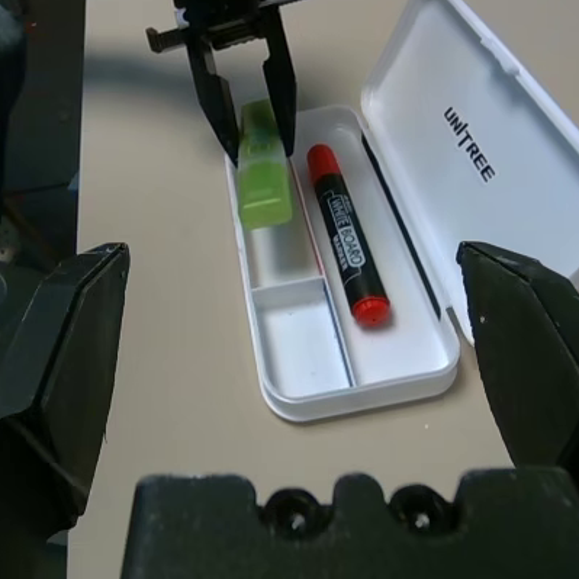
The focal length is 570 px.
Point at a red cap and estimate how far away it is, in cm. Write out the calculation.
Position in the image: (369, 311)
Edge pixels: (353, 311), (389, 311)
Apparent size = 389 - 353 = 36 px
Physical size ≈ 1.6 cm
Distance = focal length × physical size / apparent size = 570 × 1.6 / 36 = 25.3 cm
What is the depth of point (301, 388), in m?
0.25
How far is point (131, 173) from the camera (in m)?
0.36
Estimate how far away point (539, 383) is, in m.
0.09
